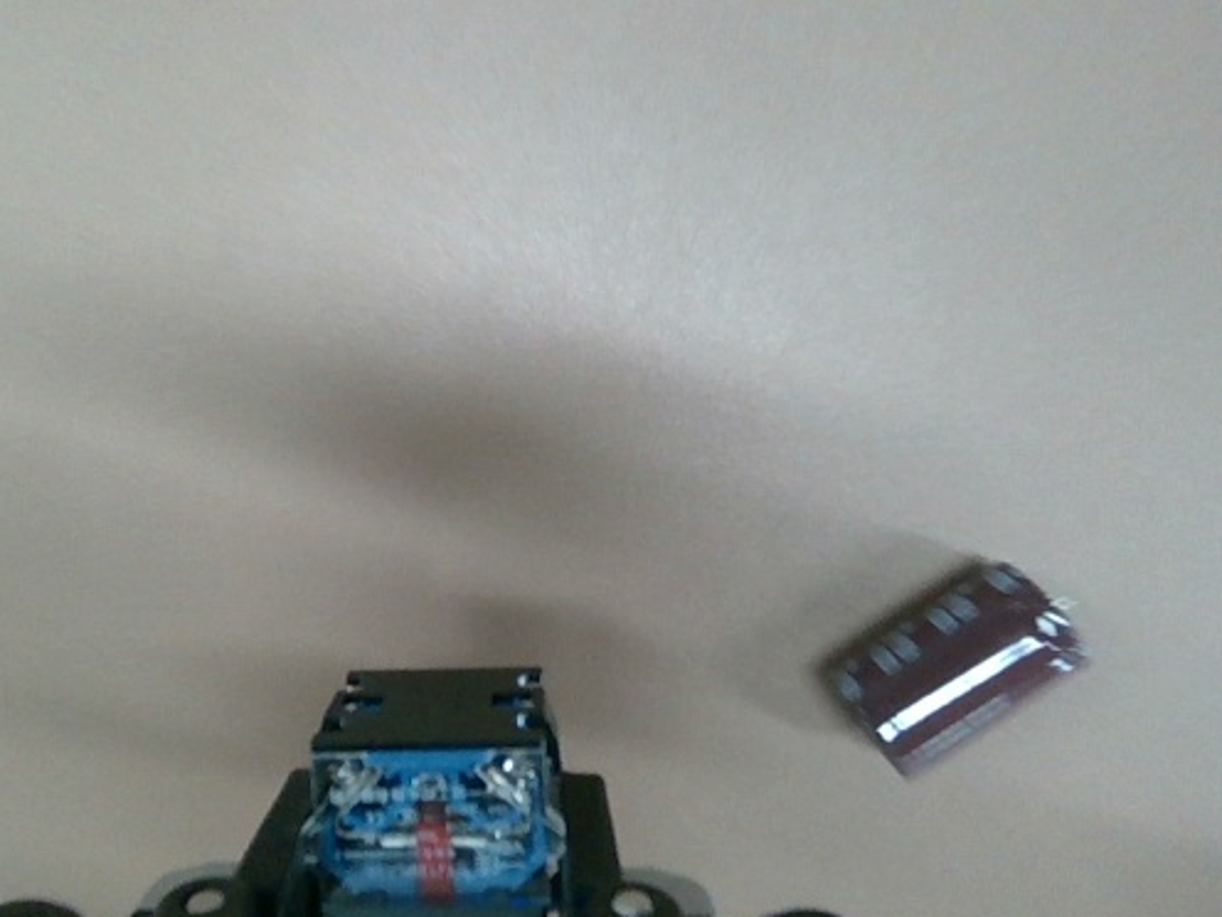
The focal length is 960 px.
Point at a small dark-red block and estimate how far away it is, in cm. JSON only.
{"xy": [952, 661], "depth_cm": 22.2}
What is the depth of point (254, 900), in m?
0.120
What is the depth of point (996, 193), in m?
0.226
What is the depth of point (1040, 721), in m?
0.247
